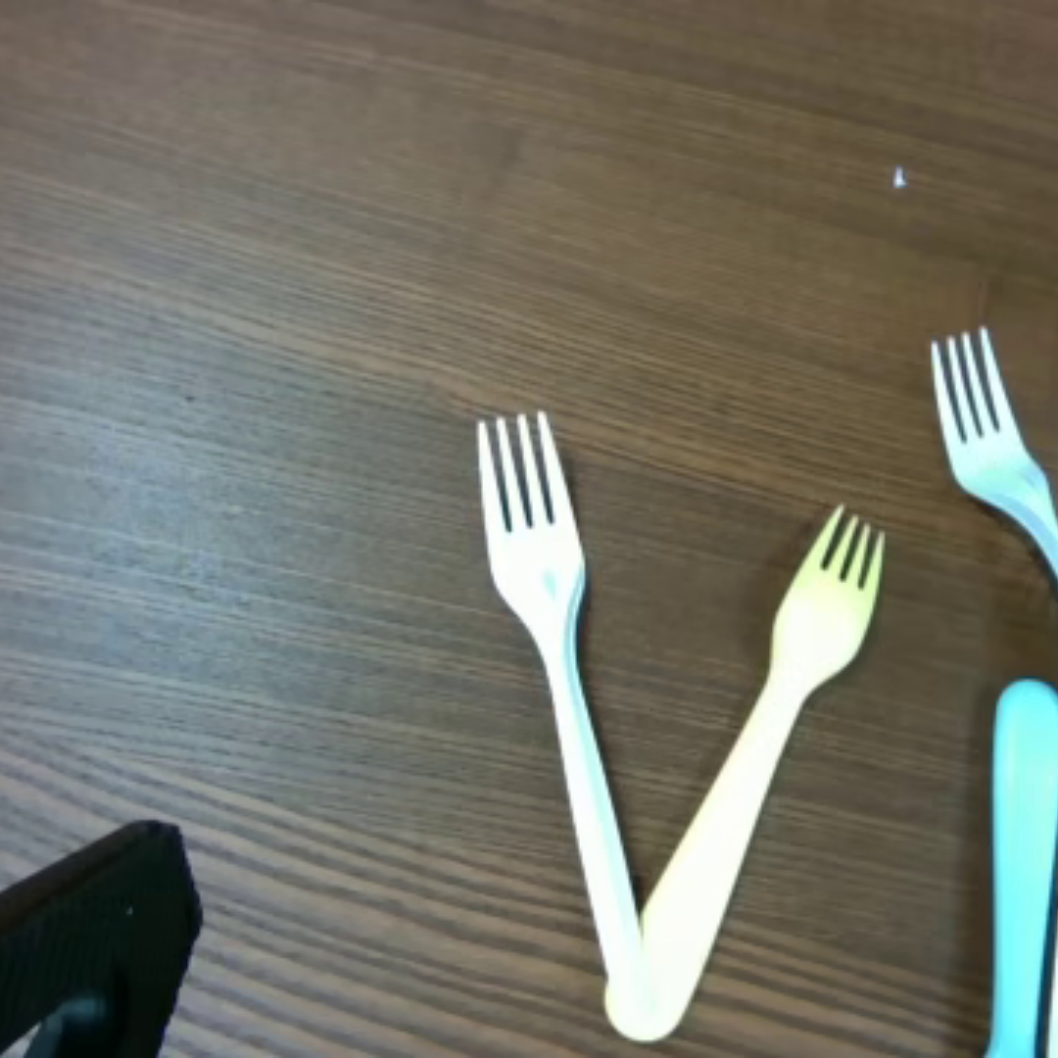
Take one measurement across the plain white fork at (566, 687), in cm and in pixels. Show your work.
Real size ≈ 16.3 cm
Opposite edges: (504, 422), (639, 994)
Apparent size = sqrt((639 - 504)^2 + (994 - 422)^2) = 588 px
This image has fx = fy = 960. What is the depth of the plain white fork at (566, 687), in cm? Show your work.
Distance from the camera = focal length * real size / apparent size = 960 * 16.3 / 588 = 26.6 cm
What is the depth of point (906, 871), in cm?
27.1
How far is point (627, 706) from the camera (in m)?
0.272
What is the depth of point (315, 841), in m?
0.254
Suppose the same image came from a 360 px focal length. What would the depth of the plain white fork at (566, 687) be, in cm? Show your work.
Distance from the camera = focal length * real size / apparent size = 360 * 16.3 / 588 = 10.0 cm
